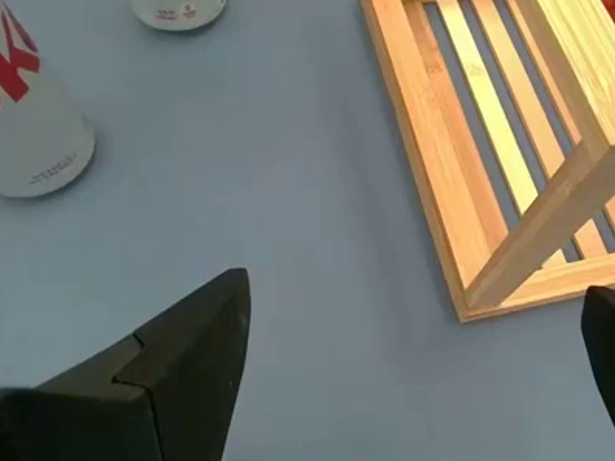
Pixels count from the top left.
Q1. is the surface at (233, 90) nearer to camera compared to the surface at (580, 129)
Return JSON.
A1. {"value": false}

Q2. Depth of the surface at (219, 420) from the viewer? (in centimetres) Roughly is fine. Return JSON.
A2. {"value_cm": 9}

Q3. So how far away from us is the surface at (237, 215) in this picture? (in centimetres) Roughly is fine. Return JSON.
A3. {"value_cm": 29}

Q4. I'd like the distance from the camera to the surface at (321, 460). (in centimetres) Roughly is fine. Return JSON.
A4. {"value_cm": 23}

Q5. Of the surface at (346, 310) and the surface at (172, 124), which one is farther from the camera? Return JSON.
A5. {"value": "surface at (172, 124)"}

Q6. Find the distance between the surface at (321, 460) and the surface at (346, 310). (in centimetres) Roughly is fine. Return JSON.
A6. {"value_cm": 7}

